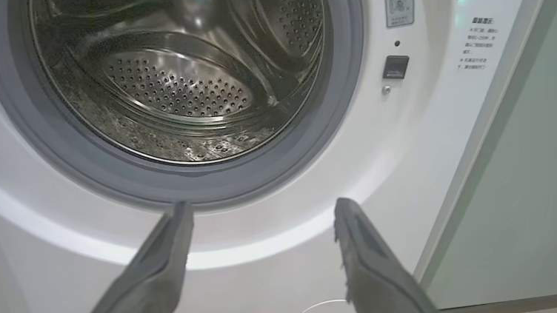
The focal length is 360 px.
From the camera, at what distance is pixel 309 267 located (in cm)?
48.3

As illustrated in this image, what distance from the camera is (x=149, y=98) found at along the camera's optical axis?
2.323 ft

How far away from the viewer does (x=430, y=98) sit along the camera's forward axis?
14.21 inches

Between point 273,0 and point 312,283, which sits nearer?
point 312,283

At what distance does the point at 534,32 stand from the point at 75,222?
516mm

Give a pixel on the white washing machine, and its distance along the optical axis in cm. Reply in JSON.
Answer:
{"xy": [453, 132], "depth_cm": 38.8}

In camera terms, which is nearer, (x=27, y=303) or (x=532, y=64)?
(x=532, y=64)

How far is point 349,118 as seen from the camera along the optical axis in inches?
15.15

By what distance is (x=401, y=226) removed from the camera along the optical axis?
0.46 meters

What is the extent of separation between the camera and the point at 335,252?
1.544 ft

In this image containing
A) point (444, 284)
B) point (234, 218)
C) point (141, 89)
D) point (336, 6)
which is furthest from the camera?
point (141, 89)

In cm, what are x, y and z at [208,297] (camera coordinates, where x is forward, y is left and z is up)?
(49.0, 9.6, -19.3)

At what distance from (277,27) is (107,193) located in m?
0.44

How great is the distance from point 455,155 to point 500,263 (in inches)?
10.34

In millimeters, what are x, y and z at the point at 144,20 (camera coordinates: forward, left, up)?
(658, 241, 245)

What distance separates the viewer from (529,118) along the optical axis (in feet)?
1.31

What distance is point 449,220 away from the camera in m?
0.49

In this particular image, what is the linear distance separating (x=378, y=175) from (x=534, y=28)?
20.4cm
